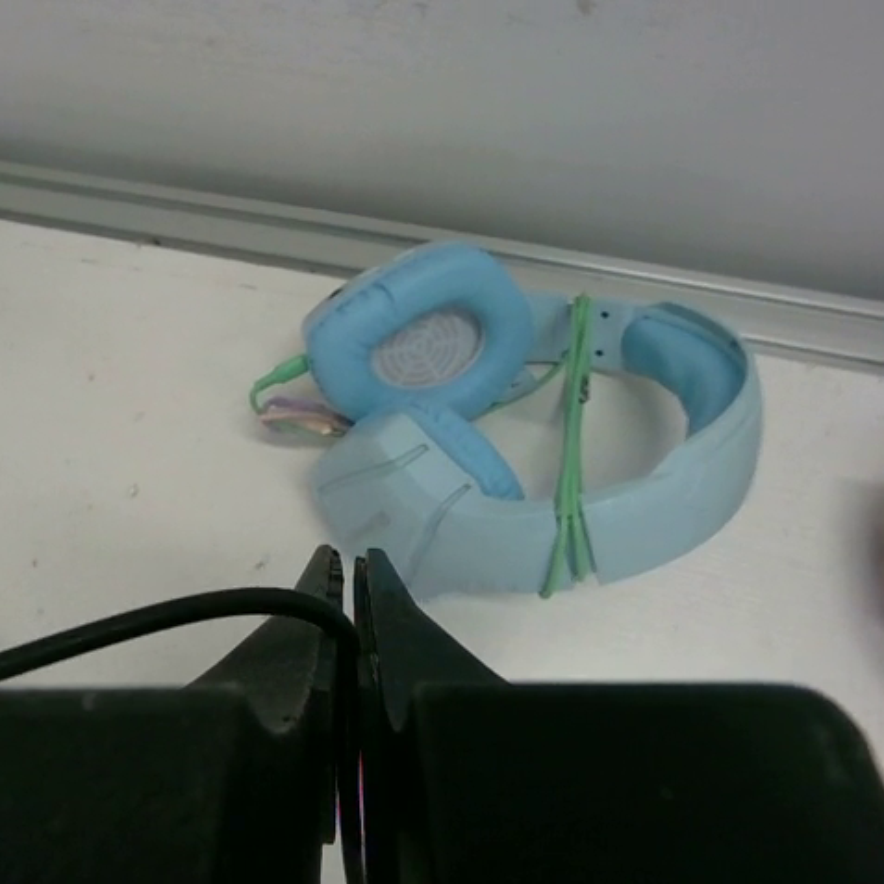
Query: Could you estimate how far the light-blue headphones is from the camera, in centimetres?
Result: About 37.3 cm from the camera.
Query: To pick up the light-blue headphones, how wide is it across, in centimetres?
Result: I'd put it at 21.7 cm.
